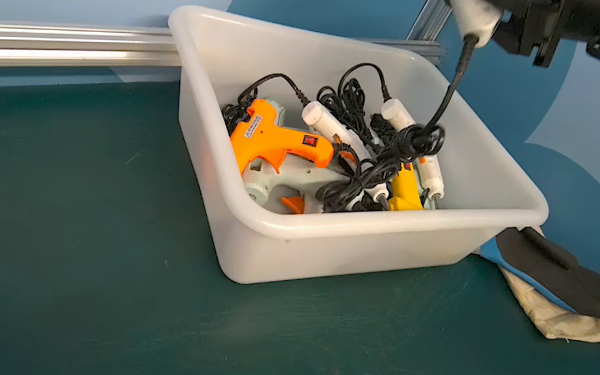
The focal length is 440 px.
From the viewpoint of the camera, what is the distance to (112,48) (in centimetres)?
45.3

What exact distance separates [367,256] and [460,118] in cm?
26.2

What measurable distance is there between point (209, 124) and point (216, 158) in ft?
0.107

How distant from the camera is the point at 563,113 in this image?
654mm

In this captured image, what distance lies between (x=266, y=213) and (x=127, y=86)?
308mm

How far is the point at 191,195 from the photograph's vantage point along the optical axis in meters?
0.455

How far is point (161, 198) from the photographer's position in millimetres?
436

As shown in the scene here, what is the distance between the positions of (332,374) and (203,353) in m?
0.116

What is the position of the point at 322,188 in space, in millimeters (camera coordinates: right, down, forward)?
(23, 2, 484)

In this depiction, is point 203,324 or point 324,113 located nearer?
point 203,324

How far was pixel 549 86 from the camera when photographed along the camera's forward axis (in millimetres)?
663

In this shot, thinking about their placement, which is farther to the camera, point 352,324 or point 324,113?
point 324,113

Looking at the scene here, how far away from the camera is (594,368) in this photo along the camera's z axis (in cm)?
53.3

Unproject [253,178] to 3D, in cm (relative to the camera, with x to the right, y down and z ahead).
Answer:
(-5.0, -0.8, 46.0)

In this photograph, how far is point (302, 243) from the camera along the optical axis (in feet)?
1.183

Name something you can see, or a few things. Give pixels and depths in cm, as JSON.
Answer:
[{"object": "black glove", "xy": [551, 273], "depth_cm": 57.9}]

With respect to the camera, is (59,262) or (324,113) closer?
(59,262)

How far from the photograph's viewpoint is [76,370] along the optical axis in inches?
12.11
